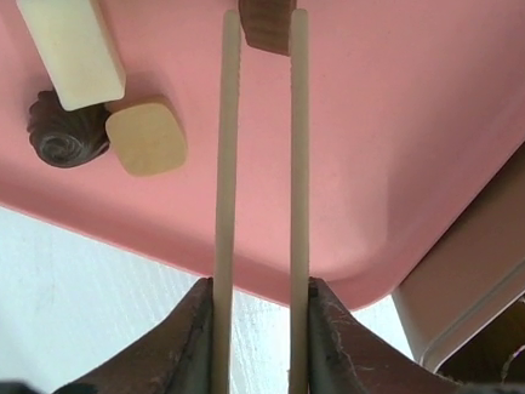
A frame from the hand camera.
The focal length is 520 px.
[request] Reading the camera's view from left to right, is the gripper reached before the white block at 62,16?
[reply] No
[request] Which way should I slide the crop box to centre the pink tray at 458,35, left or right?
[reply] Right
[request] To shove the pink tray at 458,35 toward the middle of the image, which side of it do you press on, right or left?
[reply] Right
